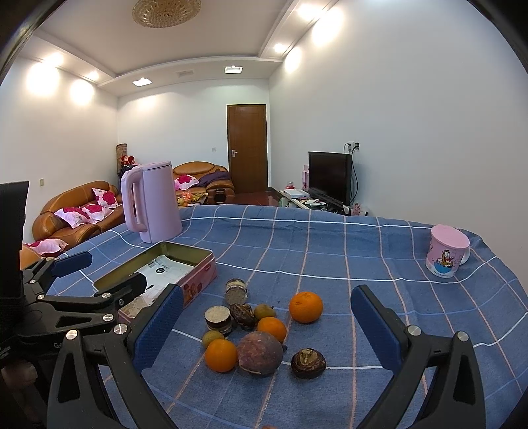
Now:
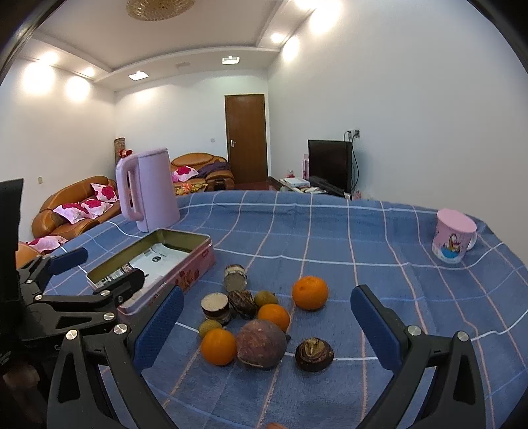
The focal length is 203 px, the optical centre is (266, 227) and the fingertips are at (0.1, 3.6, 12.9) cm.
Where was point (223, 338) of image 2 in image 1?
[225, 348]
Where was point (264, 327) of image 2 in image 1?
[263, 338]
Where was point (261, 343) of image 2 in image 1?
[260, 352]
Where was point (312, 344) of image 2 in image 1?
[306, 354]
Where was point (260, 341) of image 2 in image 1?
[259, 350]
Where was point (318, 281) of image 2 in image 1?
[313, 297]
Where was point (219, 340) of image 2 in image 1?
[221, 349]
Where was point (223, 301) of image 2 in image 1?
[225, 313]
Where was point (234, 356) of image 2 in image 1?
[235, 364]
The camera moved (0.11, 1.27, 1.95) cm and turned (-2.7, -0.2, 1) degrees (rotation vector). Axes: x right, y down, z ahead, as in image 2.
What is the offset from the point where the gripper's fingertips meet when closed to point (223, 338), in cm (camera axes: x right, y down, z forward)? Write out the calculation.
Match in image 1: (225, 348)
Lens distortion: too large to triangulate
Depth ≈ 17.2 cm
Right of the camera ≈ -4.1 cm
Down from the camera ≈ 10.8 cm
From the fingertips = (right, down, depth) − fingertips = (-4.1, 10.8, 17.2) − (0.1, 3.6, 12.9) = (-4.2, 7.2, 4.3) cm
If I closed now, would that point be between the fingertips? no
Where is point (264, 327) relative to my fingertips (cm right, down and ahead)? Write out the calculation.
Match in image 1: (263, 338)
Lens distortion: too large to triangulate
Depth ≈ 16.9 cm
Right of the camera ≈ -0.1 cm
Down from the camera ≈ 9.2 cm
From the fingertips = (right, down, depth) − fingertips = (-0.1, 9.2, 16.9) − (0.1, 3.6, 12.9) = (-0.2, 5.6, 4.0) cm
If I closed now, would that point be between the fingertips? no
